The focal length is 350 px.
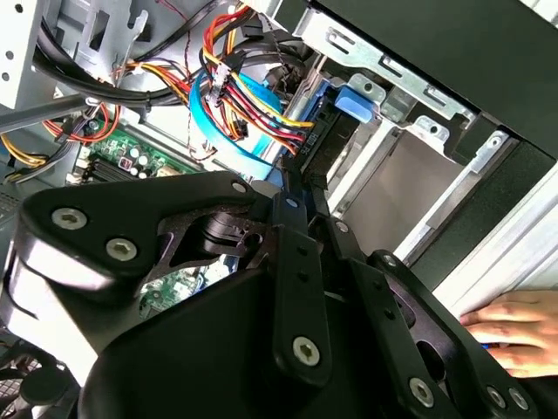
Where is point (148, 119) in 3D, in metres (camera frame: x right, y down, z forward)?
(-0.118, -0.081, 0.314)

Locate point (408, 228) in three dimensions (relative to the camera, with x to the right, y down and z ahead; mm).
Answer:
(81, 13, 212)

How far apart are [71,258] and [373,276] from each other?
7.6cm

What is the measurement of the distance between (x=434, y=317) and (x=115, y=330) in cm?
8.5

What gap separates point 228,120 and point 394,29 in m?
0.142

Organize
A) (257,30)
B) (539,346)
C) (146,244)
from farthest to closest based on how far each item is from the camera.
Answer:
(539,346), (257,30), (146,244)

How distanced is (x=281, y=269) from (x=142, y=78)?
27.8 centimetres

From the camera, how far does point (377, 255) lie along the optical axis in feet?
0.398

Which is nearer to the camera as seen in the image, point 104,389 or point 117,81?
point 104,389

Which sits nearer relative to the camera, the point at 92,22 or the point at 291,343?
the point at 291,343

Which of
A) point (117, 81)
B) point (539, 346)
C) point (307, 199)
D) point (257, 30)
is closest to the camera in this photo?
point (307, 199)

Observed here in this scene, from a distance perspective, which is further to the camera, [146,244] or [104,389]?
[146,244]

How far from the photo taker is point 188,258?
4.30 inches

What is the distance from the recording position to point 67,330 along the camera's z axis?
0.213 ft

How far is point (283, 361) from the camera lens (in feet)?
0.198

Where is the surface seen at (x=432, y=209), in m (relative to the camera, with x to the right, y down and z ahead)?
(0.073, 0.001, 0.162)

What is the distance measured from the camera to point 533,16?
12.3 cm

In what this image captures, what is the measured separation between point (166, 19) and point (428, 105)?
9.31 inches

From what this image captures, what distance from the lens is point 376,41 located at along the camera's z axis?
13.2 centimetres

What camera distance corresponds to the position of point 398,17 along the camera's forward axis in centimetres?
12.5

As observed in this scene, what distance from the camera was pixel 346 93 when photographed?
0.494 ft

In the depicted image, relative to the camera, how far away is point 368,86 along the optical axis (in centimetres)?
15.0

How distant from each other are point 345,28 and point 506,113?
0.072 meters
